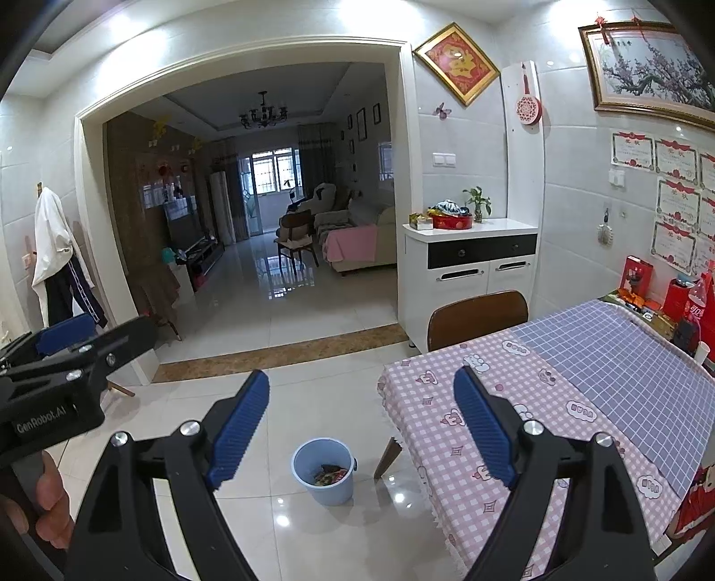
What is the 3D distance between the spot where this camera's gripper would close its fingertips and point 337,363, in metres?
1.812

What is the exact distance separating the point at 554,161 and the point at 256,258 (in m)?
4.371

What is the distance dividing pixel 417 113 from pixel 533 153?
2.760 ft

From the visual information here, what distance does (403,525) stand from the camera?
0.840m

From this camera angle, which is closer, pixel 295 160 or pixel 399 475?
pixel 399 475

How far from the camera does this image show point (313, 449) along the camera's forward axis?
1.037 metres

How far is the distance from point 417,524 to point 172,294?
101.77 inches

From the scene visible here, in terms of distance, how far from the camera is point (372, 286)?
3.061m

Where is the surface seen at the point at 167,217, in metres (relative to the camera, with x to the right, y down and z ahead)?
(-2.791, -1.185, 3.147)

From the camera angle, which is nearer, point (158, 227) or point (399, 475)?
point (399, 475)

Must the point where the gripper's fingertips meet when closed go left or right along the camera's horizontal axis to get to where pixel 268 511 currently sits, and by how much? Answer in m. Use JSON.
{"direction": "left", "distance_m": 0.407}

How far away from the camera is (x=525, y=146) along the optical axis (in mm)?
1441

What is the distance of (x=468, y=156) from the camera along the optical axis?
158.4cm

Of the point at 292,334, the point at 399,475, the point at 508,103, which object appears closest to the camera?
the point at 399,475

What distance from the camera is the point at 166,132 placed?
2.843m

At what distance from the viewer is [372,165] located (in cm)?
385.5

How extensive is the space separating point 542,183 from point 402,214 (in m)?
1.027

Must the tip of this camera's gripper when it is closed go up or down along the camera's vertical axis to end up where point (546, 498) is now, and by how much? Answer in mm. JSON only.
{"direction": "down", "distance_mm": 23}

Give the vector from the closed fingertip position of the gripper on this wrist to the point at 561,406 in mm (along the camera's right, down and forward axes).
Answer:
(498, 229, 378)

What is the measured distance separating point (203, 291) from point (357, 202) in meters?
2.757

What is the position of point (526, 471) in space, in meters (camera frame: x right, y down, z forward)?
(0.053, 0.055, 0.063)

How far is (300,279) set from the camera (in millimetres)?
3422

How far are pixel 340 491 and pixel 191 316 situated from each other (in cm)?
265.7

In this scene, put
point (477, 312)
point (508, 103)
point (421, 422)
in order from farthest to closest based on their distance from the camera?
point (508, 103), point (477, 312), point (421, 422)

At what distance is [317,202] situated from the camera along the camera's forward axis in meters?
5.584

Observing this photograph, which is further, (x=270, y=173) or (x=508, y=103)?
(x=270, y=173)

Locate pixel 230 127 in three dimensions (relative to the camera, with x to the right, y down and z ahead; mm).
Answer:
(-2688, -3591, 4441)
